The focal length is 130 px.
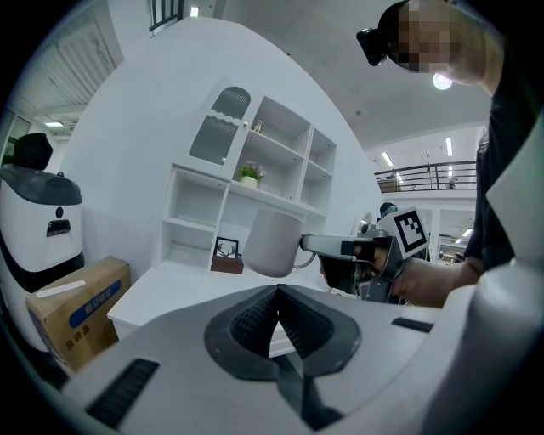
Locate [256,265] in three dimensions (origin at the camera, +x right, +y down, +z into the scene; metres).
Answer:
(-0.026, 0.070, 0.184)

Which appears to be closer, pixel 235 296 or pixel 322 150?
pixel 235 296

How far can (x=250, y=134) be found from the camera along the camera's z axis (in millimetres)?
665

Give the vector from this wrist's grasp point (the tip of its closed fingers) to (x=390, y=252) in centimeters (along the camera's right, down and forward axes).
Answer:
(14.2, -1.0, 1.8)

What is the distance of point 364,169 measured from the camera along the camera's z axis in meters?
1.556

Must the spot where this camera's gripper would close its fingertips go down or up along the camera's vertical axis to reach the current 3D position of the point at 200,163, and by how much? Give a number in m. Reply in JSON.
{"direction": "up", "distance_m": 0.314}

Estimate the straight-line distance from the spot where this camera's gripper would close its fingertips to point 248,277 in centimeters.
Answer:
72.1

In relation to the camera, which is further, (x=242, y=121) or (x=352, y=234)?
(x=352, y=234)

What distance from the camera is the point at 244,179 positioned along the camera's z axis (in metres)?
0.744

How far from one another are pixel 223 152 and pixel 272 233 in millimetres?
581

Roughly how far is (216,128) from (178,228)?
0.625 metres

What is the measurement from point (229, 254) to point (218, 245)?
0.087 m

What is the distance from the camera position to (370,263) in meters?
0.161

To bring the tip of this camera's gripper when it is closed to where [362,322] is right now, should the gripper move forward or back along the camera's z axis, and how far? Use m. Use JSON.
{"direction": "back", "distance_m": 0.064}

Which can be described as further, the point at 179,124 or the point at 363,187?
the point at 363,187

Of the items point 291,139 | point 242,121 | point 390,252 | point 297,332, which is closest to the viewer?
point 297,332

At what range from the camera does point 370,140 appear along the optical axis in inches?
161.24

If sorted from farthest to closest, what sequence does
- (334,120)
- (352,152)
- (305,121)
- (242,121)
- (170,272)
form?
(352,152), (334,120), (305,121), (242,121), (170,272)

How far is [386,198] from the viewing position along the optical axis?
3399 millimetres

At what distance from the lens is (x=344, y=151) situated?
4.323ft

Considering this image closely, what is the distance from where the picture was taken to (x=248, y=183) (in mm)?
745

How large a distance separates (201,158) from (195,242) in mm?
525

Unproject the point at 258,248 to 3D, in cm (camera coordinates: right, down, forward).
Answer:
(-2.2, 4.5, 18.7)

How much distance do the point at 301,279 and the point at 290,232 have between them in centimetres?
89.6

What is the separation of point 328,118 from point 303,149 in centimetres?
87.7

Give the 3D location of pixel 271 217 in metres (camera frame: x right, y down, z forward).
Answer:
(-0.003, -0.002, 0.187)

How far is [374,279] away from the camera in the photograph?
0.476ft
